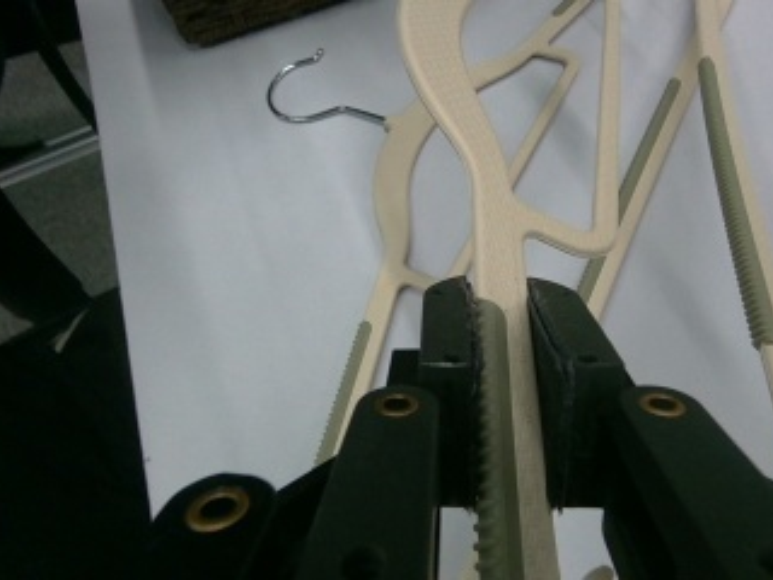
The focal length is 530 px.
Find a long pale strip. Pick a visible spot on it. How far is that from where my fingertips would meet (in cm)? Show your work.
Where the fingertips would meet: pixel (492, 320), depth ≈ 11.2 cm
Long pale strip: pixel (769, 317), depth ≈ 19.2 cm
Ahead = object depth - fingertip depth = 19.2 - 11.2 = 8.0 cm
Right of the fingertips ≈ 10.8 cm
Down from the fingertips ≈ 0.4 cm
Distance = √(ahead² + right² + down²) = √(8.0² + 10.8² + 0.4²) = 13.4 cm
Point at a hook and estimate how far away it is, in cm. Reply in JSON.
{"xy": [307, 61], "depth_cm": 29.5}
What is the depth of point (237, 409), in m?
0.205
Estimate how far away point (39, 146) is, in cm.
123.5
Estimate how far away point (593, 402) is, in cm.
7.4
